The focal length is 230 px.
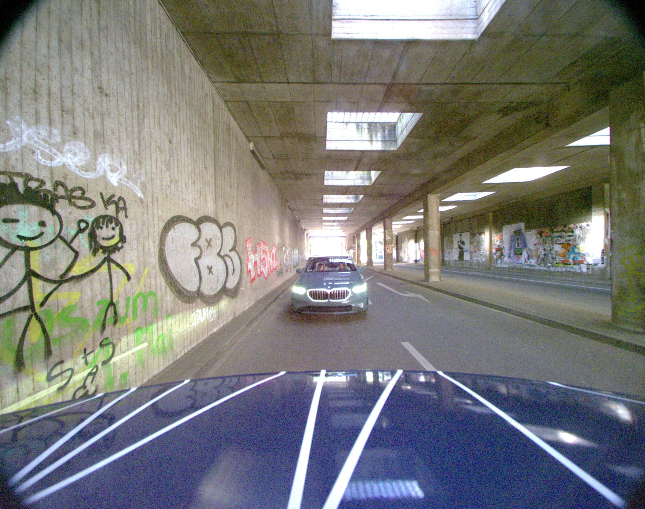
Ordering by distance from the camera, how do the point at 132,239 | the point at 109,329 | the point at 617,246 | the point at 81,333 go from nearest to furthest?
the point at 81,333, the point at 109,329, the point at 132,239, the point at 617,246

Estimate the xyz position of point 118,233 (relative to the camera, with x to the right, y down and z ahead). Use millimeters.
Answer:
(-2165, -255, 2394)

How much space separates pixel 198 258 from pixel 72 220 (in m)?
2.00

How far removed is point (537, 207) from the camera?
13956 mm

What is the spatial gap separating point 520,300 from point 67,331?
965cm

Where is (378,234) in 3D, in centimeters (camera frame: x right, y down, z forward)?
(982, -408, 4071)

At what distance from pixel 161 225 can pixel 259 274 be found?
15.7 feet

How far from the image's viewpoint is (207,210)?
14.1ft

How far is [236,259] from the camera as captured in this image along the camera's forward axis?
5702mm

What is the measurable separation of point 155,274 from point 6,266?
139 centimetres

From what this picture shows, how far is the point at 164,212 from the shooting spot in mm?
3107

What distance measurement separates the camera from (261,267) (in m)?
7.91

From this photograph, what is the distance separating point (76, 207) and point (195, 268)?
1.94 m

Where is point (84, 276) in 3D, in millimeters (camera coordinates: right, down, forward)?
(-2157, 172, 2041)

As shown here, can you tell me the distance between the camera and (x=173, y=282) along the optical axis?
3.27m

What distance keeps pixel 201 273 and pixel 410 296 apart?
704cm

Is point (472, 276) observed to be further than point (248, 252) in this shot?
Yes

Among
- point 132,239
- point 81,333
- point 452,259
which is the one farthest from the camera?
point 452,259

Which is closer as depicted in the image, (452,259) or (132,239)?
(132,239)

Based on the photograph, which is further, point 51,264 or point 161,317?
point 161,317

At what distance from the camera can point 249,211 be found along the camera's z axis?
682 centimetres

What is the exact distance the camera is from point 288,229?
47.9ft

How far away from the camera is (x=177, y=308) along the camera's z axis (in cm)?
332
